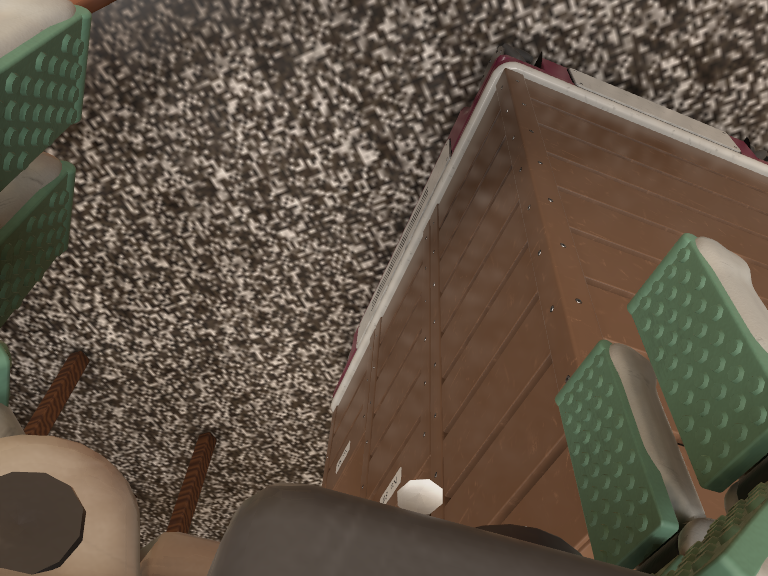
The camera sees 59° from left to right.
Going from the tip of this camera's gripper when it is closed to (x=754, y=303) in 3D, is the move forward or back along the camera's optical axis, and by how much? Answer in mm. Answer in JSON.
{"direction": "back", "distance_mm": 20}

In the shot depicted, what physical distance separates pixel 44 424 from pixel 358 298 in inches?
26.70

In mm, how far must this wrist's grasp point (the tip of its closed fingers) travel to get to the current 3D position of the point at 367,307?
1204

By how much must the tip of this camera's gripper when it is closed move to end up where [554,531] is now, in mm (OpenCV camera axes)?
(112, 165, 297)

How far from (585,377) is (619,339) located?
390 mm

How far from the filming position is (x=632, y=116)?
3.161 feet

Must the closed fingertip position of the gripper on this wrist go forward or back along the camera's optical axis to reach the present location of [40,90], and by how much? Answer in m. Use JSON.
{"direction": "back", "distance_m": 0.035}

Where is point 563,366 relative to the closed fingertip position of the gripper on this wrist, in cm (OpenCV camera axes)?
(13.2, 6.6, 35.2)

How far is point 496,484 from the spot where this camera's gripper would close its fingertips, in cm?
44.3

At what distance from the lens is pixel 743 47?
1051 millimetres

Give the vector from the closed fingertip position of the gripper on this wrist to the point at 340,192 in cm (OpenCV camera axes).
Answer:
(-7.6, -16.5, 110.8)

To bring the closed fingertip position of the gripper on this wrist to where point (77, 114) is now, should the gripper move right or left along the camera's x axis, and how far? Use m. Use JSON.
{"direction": "left", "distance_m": 0.050}

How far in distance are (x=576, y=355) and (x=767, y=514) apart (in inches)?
16.16

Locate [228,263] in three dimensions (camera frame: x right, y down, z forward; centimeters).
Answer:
(-30.9, -4.9, 135.6)

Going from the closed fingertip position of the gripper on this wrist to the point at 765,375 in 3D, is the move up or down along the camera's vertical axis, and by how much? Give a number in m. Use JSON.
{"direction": "down", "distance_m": 0.023}

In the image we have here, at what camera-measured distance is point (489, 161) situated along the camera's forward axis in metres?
0.858

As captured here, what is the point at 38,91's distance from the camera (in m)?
0.100

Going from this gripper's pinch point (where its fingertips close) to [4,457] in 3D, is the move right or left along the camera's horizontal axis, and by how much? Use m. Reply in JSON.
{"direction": "left", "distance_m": 0.024}

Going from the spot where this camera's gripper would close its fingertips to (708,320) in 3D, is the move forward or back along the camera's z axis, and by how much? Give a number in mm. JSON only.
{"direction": "back", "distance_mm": 19}

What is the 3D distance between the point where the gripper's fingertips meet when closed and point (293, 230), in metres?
1.181
